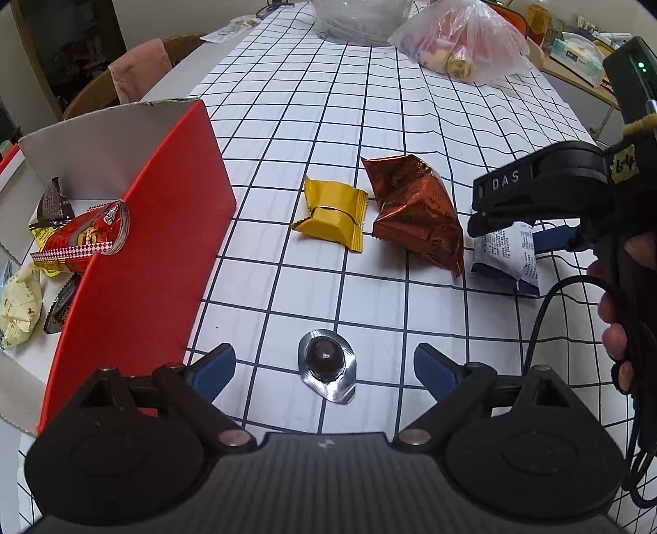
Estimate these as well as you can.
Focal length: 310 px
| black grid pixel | (410, 136) |
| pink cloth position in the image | (139, 76) |
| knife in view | 0. |
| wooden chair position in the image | (95, 93) |
